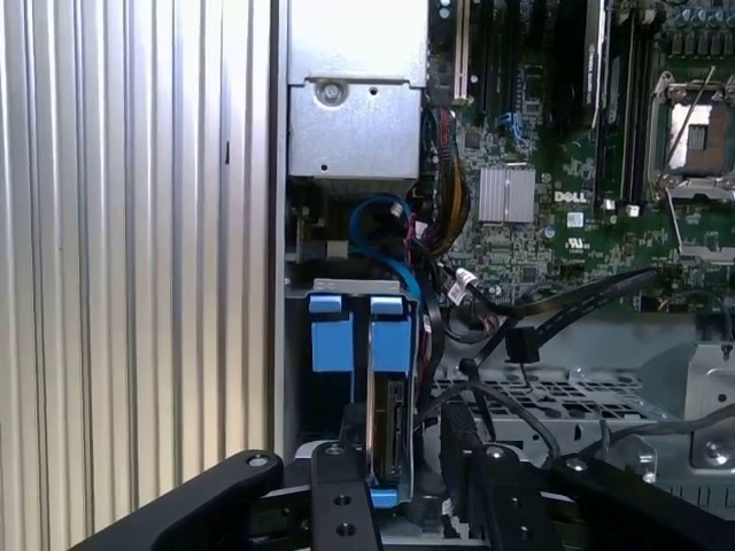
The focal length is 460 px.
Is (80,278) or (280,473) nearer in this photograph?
(280,473)

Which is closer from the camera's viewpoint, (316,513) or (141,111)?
(316,513)

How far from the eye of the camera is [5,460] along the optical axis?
0.391 meters

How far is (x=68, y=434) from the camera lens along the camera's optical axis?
0.389m

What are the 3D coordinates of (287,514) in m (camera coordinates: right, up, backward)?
(-0.019, -0.054, -0.104)

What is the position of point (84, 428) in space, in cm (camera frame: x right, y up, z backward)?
(-24.7, -12.9, -39.1)

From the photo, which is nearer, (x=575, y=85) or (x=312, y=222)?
(x=312, y=222)

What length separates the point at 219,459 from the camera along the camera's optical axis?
39.8 cm

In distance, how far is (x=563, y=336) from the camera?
0.387m

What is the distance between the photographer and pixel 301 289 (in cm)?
24.2

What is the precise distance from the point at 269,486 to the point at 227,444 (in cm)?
32.4

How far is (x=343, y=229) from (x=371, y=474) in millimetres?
150

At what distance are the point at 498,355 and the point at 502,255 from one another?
0.086 meters

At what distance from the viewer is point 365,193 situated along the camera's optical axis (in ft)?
0.884

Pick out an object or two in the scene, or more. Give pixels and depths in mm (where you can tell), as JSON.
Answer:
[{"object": "blue wire", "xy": [355, 218]}, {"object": "black plug", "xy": [519, 342], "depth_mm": 177}, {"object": "disk", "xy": [391, 428], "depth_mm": 244}]

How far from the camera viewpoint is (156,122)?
0.373 meters

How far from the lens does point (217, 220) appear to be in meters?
0.382

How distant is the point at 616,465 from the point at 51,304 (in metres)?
0.444
